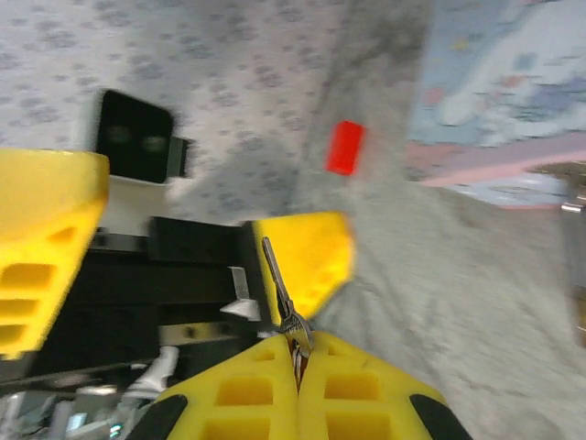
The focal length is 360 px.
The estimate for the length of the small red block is 64 millimeters.
